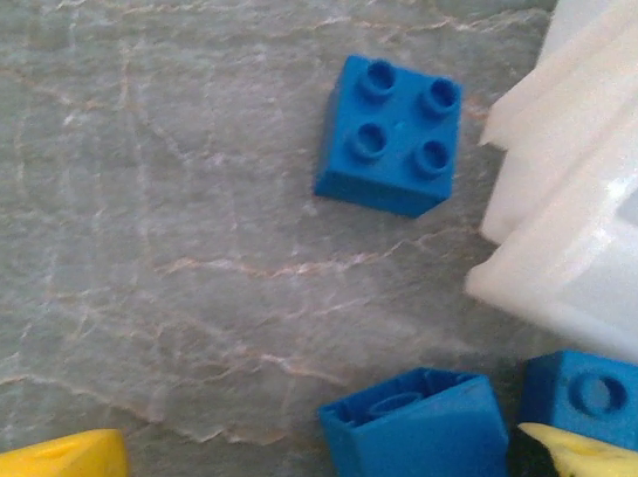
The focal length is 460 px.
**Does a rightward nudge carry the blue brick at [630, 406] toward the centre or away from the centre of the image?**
Away from the centre

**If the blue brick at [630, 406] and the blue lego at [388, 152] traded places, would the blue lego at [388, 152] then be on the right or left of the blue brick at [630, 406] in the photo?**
Right

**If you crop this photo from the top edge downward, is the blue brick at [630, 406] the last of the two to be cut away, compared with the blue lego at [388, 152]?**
Yes

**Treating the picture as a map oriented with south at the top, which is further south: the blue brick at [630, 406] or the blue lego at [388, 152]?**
The blue lego

